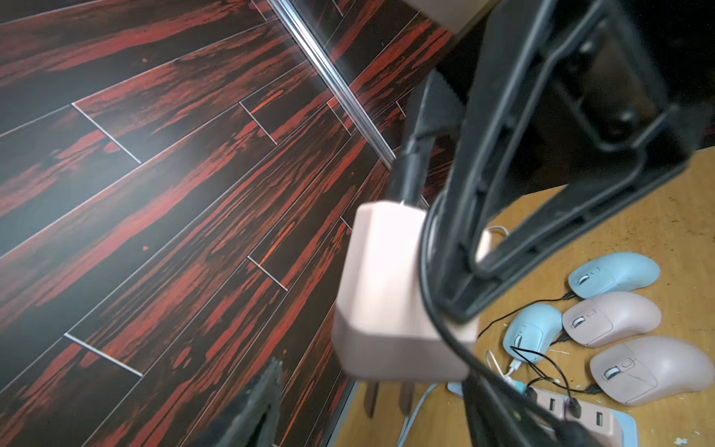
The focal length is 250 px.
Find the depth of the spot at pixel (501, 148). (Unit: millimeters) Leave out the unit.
65
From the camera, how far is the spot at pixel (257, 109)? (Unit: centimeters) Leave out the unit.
56.9
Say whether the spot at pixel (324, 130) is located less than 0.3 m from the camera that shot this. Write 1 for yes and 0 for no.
0
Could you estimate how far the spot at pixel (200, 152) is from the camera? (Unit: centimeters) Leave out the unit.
47.3
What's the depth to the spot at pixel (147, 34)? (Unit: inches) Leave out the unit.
17.7
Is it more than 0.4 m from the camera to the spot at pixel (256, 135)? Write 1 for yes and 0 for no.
1
